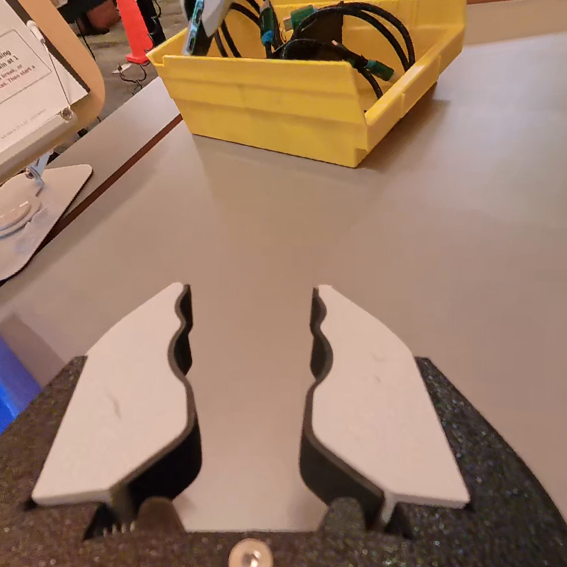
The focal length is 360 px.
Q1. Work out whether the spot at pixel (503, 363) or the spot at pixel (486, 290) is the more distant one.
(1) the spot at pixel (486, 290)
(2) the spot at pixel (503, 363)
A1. 1

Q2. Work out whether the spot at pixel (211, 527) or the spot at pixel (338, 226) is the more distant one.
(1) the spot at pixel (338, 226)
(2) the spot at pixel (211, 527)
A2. 1

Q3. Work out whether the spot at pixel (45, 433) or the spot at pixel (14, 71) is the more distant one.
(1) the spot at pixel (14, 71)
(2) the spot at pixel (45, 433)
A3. 1

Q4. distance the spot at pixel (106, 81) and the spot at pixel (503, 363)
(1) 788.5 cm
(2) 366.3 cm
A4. 2

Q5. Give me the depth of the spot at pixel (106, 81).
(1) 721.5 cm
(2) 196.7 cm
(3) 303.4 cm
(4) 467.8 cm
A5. 3

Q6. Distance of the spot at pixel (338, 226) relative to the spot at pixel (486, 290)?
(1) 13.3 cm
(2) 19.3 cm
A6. 1

